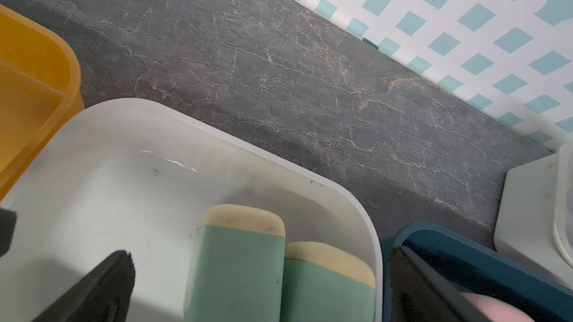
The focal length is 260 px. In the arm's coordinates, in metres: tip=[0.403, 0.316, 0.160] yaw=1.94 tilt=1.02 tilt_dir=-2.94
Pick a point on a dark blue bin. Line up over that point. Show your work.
Dark blue bin: pixel (483, 272)
Going straight down, the gripper lands at: (227, 276)
Offset right in the picture ≈ 0.253 m
Offset up in the picture ≈ 0.009 m
Picture right, in the arm's axes = (cos(yaw), sin(yaw)) = (cos(1.94), sin(1.94)) = (-0.361, 0.933)
Picture up, in the arm's axes = (-sin(yaw), cos(yaw)) = (-0.933, -0.361)
Move = offset right × picture right + offset up × picture up = 0.253 × (-0.361, 0.933) + 0.009 × (-0.933, -0.361) = (-0.100, 0.233) m
Goal = tip + move = (0.403, 0.316) + (-0.100, 0.233) = (0.303, 0.549) m
Distance to move = √((-0.100)² + 0.233²) = 0.254 m
Lined up before moving (within 0.02 m)? 0.254 ≥ 0.02, so no
